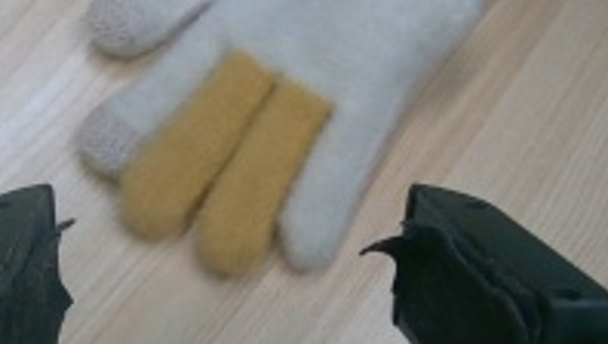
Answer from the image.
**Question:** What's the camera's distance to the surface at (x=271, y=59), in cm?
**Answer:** roughly 21.5 centimeters

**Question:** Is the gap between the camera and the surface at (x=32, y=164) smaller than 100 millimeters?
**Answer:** nope

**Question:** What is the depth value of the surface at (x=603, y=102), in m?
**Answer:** roughly 0.275 meters

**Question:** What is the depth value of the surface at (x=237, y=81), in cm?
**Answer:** roughly 20.9 centimeters

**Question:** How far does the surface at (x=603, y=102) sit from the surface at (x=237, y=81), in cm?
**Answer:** roughly 14.6 centimeters

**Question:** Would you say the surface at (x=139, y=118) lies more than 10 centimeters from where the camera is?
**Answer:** yep

